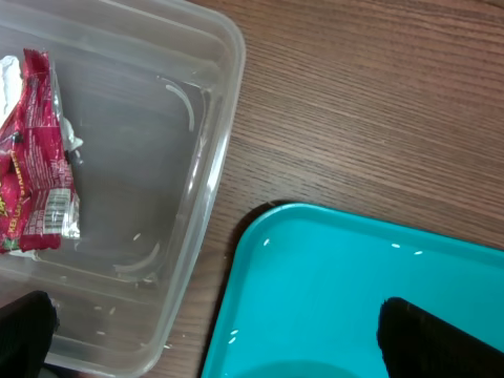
Operator: Looking down the gripper's axis, how far ahead of the tips is the red wrapper at (23, 200)?
Robot: about 12.6 centimetres
Operator: Would a move to the left bring the gripper in line with the red wrapper at (23, 200)? Return a boolean.
Robot: true
